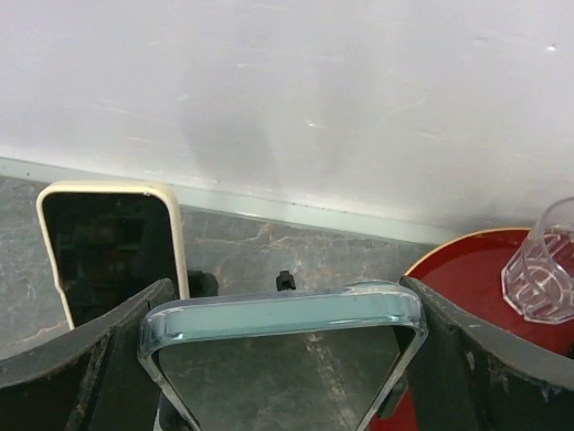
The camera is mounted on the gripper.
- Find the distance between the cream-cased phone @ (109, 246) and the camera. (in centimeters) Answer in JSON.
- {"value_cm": 24.4}
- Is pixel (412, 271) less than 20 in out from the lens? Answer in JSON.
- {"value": true}
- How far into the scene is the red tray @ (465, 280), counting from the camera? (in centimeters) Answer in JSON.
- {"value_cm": 38.5}
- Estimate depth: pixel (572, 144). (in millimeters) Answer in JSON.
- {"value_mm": 315}
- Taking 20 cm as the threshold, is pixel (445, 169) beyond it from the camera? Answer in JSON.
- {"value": true}
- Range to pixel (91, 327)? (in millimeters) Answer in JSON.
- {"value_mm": 102}
